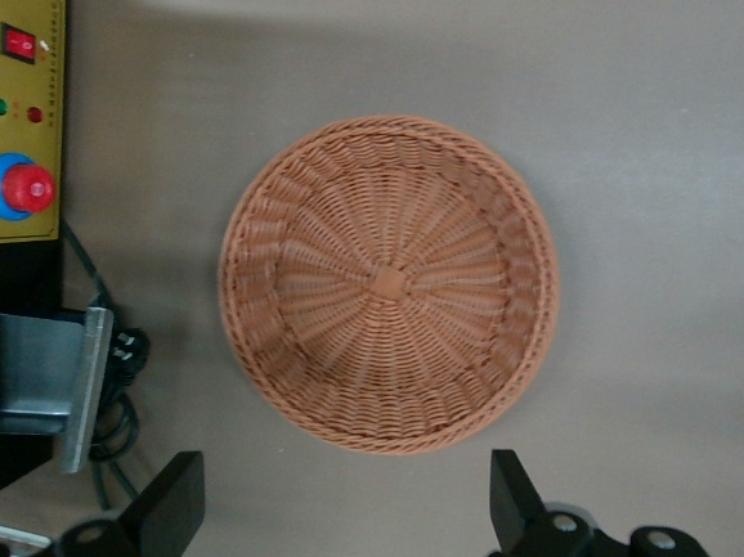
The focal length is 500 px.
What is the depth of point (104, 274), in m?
0.499
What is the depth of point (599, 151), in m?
0.455
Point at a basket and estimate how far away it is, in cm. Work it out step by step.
Pixel: (388, 275)
Edge pixels: (313, 133), (464, 436)
Apparent size = √((464 − 313)² + (436 − 133)²) = 339 px
Real size ≈ 28.8 cm
Depth = focal length × real size / apparent size = 500 × 28.8 / 339 = 42.5 cm
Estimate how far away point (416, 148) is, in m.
0.429
